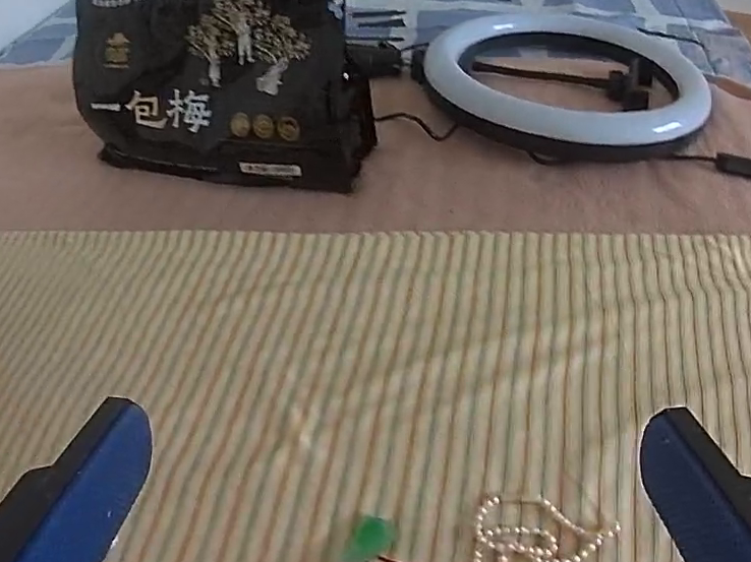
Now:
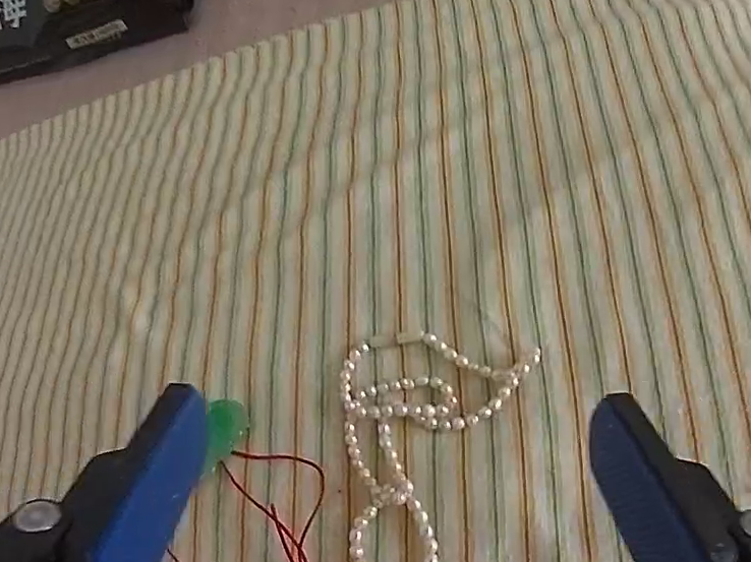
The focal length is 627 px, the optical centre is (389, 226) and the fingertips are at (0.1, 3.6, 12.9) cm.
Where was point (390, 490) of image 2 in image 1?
out of view
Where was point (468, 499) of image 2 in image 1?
out of view
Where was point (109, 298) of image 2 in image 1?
[275, 411]
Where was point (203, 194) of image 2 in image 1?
[370, 351]
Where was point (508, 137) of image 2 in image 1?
[615, 368]
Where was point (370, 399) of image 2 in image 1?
[496, 537]
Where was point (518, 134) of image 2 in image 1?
[622, 368]
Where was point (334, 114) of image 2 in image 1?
[486, 316]
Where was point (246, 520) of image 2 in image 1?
out of view
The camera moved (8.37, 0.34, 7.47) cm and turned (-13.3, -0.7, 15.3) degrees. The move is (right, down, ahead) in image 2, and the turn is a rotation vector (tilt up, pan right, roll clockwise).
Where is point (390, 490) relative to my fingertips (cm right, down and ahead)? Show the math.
Match in image 1: out of view, so can't triangulate
Depth by eye ≈ 18.3 cm
Right of the camera ≈ 0.0 cm
Down from the camera ≈ 8.2 cm
Offset = (right, down, depth) − fingertips = (0.0, 8.2, 18.3) − (0.1, 3.6, 12.9) = (-0.1, 4.6, 5.4) cm
If I closed now, would that point be between the fingertips? no
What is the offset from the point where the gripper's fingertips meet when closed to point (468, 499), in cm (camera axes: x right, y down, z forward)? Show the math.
Match in image 1: out of view, so can't triangulate
Depth by eye ≈ 17.7 cm
Right of the camera ≈ 2.4 cm
Down from the camera ≈ 8.3 cm
Offset = (right, down, depth) − fingertips = (2.4, 8.3, 17.7) − (0.1, 3.6, 12.9) = (2.3, 4.7, 4.8) cm
If I closed now, would that point be between the fingertips? no
